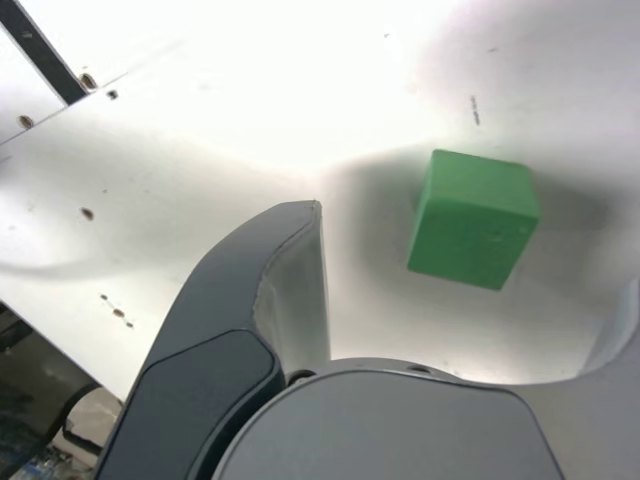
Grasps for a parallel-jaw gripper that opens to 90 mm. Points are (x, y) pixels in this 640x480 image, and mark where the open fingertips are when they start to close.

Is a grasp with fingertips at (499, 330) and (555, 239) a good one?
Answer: No

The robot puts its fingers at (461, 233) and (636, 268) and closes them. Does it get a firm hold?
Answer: No

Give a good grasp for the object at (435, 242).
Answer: [[392, 241], [570, 165]]

